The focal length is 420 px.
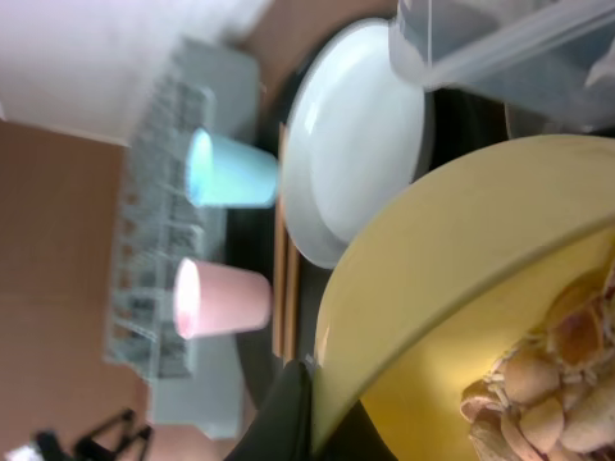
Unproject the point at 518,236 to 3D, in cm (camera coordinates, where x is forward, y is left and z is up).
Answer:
(6.3, -3.2, -0.1)

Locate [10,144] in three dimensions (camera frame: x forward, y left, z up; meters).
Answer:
(0.977, 0.696, 0.203)

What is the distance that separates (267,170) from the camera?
0.439 metres

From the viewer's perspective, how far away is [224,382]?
19.03 inches

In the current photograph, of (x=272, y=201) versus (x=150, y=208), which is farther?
(x=150, y=208)

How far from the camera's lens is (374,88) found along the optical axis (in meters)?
0.322

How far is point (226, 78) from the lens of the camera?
21.12 inches

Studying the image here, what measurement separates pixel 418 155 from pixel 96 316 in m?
0.988

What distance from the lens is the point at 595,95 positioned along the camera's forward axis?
0.159 m

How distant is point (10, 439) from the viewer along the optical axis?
885 millimetres

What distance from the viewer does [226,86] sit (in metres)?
0.535

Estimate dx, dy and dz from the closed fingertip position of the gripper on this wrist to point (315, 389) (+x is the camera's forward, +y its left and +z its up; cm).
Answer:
(-1.8, 0.0, 0.5)

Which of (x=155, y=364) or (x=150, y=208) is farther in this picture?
(x=150, y=208)

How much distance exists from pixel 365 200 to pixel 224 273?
175 mm

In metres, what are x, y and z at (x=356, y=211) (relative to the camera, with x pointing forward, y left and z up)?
(0.326, -0.039, 0.015)

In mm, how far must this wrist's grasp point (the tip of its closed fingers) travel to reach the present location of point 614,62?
149

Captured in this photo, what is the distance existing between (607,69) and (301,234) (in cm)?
26.0

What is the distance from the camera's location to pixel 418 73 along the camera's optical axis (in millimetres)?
140

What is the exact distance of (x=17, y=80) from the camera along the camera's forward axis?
0.807 meters

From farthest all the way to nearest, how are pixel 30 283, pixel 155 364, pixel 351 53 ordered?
pixel 30 283 > pixel 155 364 > pixel 351 53

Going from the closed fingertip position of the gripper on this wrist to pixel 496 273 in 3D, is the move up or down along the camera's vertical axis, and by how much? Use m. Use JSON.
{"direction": "up", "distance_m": 0.028}

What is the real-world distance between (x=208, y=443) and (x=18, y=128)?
878 mm

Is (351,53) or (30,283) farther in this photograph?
(30,283)

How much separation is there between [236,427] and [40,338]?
2.297ft

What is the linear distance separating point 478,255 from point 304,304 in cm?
32.3

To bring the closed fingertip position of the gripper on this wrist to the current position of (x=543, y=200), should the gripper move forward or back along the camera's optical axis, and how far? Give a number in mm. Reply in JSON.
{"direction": "back", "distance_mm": 28}

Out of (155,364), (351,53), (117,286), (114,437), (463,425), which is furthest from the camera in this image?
(117,286)
